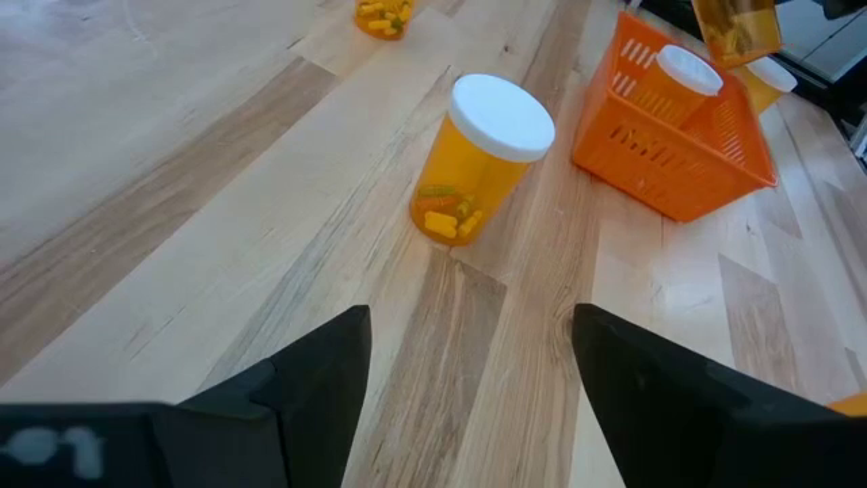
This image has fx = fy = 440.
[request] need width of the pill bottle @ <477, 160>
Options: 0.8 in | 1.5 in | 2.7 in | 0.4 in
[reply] 1.5 in
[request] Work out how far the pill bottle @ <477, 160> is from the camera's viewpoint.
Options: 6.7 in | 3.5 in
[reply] 6.7 in
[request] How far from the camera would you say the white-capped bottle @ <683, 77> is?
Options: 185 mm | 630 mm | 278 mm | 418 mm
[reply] 278 mm
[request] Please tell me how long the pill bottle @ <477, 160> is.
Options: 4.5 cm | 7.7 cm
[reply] 7.7 cm
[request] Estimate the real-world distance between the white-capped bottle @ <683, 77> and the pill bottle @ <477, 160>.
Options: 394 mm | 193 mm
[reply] 193 mm
